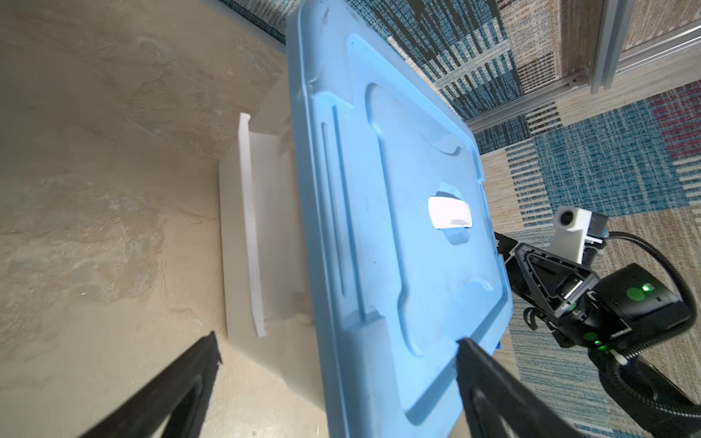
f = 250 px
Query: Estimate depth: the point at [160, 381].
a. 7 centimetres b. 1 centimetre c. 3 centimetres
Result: a. 7 centimetres
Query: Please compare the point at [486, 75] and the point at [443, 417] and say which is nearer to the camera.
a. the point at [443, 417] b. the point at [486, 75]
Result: a. the point at [443, 417]
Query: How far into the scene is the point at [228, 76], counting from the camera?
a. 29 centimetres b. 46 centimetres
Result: a. 29 centimetres
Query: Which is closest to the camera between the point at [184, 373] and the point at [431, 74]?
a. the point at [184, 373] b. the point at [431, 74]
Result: a. the point at [184, 373]
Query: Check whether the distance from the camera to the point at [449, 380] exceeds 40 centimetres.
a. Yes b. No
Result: b. No
